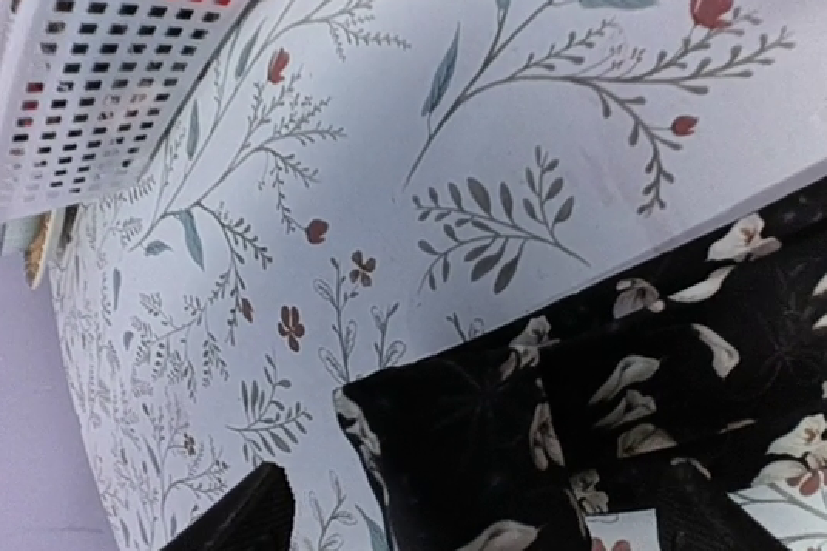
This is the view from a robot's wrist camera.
Q: Lateral offset, tool tip to the black cloth at [789, 344]?
A: Right 0.062 meters
Q: Does pointing the jaws straight at the black cloth at [789, 344] require an upward or a downward shift in the gripper camera image?
A: Up
Q: Robot, how far forward along the tool axis is the black cloth at [789, 344] from your fingertips?
A: 0.009 meters
